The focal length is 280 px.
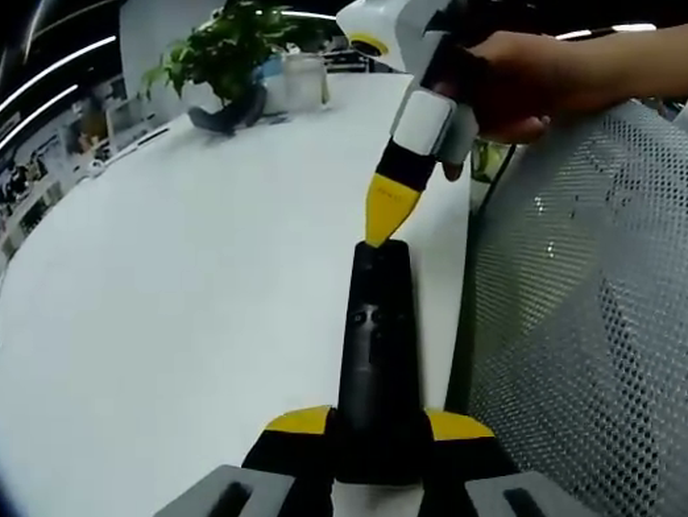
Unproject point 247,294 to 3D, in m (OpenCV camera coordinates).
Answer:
(-0.067, 0.024, 0.184)

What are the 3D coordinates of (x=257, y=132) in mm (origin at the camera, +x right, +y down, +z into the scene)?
(-169, -236, 472)

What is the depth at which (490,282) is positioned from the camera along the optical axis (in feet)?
0.52

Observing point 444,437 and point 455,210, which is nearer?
point 444,437

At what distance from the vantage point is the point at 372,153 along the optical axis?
33.9 cm

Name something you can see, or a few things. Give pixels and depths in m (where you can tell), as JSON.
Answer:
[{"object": "white table", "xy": [182, 301], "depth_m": 0.184}, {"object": "glass jar", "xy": [302, 78]}, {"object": "potted plant", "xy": [229, 56], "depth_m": 0.449}, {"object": "black remote control", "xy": [376, 326], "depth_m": 0.129}]

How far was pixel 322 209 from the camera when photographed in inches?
9.85

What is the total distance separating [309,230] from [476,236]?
0.14m

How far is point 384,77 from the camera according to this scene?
1.02m

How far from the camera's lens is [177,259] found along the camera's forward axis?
221mm

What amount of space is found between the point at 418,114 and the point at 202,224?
9.04 inches

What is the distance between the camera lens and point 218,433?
0.11 meters

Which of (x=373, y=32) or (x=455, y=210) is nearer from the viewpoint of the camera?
(x=373, y=32)

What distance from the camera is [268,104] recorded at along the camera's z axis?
537 mm

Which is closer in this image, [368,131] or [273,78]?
[368,131]

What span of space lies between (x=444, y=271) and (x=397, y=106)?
0.51m

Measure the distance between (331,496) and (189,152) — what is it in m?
0.56

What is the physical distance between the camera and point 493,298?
0.15m
